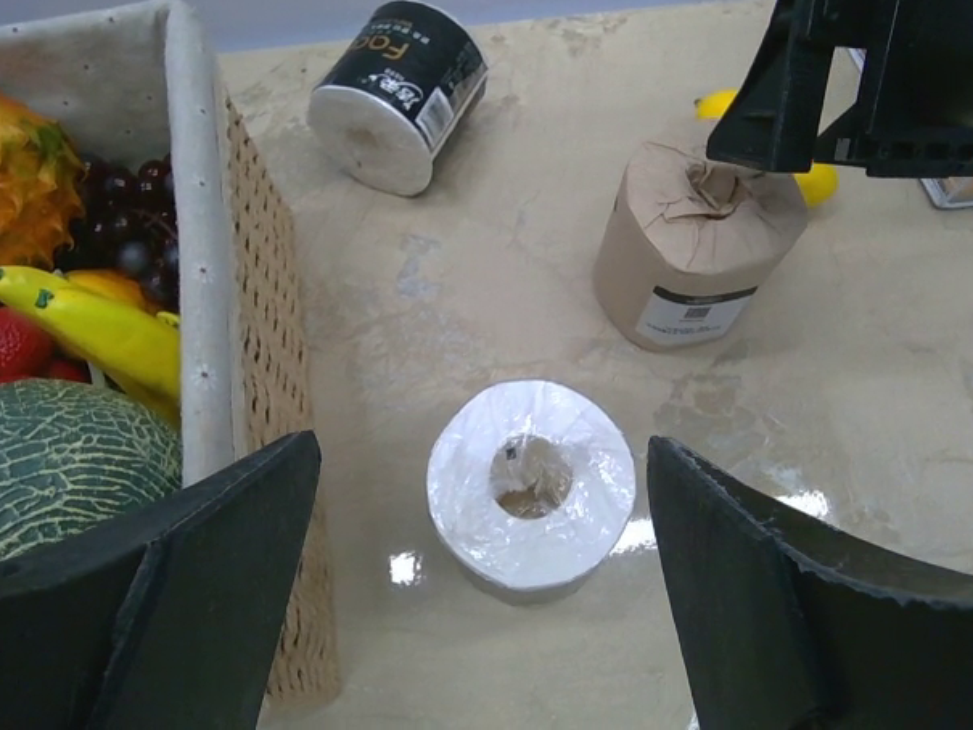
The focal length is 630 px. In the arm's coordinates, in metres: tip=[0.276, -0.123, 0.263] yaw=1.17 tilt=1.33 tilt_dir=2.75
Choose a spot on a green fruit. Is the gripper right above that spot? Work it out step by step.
Green fruit: pixel (81, 455)
Where the gripper would land: (502, 560)
Gap right in the image ≈ -0.138 m
Gap up in the image ≈ 0.019 m
Image right, in the arm's axes = (cos(yaw), sin(yaw)) = (cos(1.17), sin(1.17)) = (0.390, 0.921)
Image up, in the arm's axes = (-sin(yaw), cos(yaw)) = (-0.921, 0.390)
Move = gap right · image right + gap up · image up = -0.138 · (0.390, 0.921) + 0.019 · (-0.921, 0.390) = (-0.071, -0.120) m
Goal = tip + move = (0.276, -0.123) + (-0.071, -0.120) = (0.205, -0.243) m
Length of the move = √((-0.071)² + (-0.120)²) = 0.139 m
Lined up (within 0.02 m)? 0.139 ≥ 0.02, so no
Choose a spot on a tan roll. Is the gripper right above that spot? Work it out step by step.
Tan roll: pixel (700, 230)
Where the gripper would land: (502, 560)
Gap right in the image ≈ 0.109 m
Gap up in the image ≈ 0.171 m
Image right, in the arm's axes = (cos(yaw), sin(yaw)) = (cos(1.17), sin(1.17)) = (0.390, 0.921)
Image up, in the arm's axes = (-sin(yaw), cos(yaw)) = (-0.921, 0.390)
Move = gap right · image right + gap up · image up = 0.109 · (0.390, 0.921) + 0.171 · (-0.921, 0.390) = (-0.115, 0.167) m
Goal = tip + move = (0.276, -0.123) + (-0.115, 0.167) = (0.161, 0.044) m
Length of the move = √((-0.115)² + 0.167²) = 0.203 m
Lined up (within 0.02 m)? 0.203 ≥ 0.02, so no
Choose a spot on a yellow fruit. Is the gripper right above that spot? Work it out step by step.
Yellow fruit: pixel (34, 163)
Where the gripper would land: (502, 560)
Gap right in the image ≈ -0.239 m
Gap up in the image ≈ 0.187 m
Image right, in the arm's axes = (cos(yaw), sin(yaw)) = (cos(1.17), sin(1.17)) = (0.390, 0.921)
Image up, in the arm's axes = (-sin(yaw), cos(yaw)) = (-0.921, 0.390)
Move = gap right · image right + gap up · image up = -0.239 · (0.390, 0.921) + 0.187 · (-0.921, 0.390) = (-0.265, -0.147) m
Goal = tip + move = (0.276, -0.123) + (-0.265, -0.147) = (0.011, -0.270) m
Length of the move = √((-0.265)² + (-0.147)²) = 0.303 m
Lined up (within 0.02 m)? 0.303 ≥ 0.02, so no
